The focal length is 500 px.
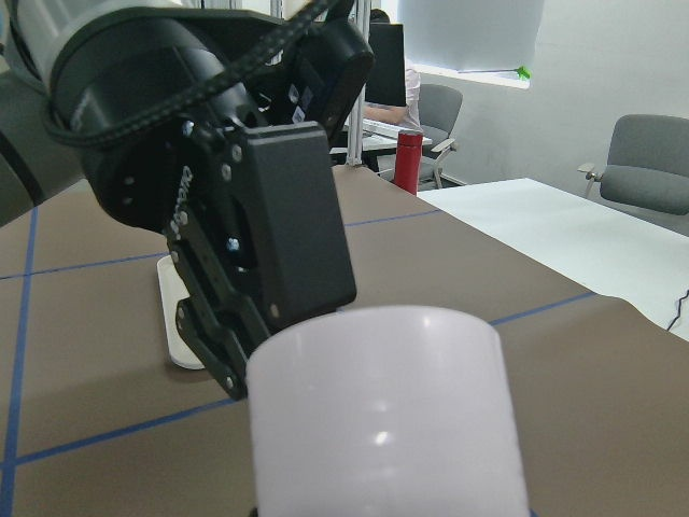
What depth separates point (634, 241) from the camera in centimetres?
126.4

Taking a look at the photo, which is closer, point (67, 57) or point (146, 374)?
point (67, 57)

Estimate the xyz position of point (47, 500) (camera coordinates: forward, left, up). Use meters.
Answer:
(0.420, 0.253, -0.207)

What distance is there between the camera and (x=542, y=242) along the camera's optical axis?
1.232 metres

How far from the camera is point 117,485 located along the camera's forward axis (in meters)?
0.436

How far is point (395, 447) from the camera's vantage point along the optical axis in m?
0.106

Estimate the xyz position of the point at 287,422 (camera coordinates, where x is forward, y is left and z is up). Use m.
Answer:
(0.115, 0.013, -0.038)

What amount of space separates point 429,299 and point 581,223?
2.672 ft

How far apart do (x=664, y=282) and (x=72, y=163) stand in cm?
114.7

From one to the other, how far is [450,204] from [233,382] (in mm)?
1317

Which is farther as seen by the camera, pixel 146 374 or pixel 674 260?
pixel 674 260

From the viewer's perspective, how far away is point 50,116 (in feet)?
0.696

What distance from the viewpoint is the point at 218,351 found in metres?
0.213

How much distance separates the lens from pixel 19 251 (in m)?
0.840

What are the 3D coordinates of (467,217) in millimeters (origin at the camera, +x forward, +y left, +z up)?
(1373, -336, 110)

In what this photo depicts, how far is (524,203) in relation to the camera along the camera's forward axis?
1.499 meters

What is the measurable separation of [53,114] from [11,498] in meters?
0.370

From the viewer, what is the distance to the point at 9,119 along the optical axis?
286mm

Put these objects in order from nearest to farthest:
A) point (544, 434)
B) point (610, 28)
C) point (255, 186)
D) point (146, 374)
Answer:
point (255, 186), point (544, 434), point (146, 374), point (610, 28)

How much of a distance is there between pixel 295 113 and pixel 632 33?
2855mm

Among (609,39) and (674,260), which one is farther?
(609,39)

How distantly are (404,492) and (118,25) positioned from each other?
209mm

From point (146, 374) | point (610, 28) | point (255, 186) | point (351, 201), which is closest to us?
point (255, 186)
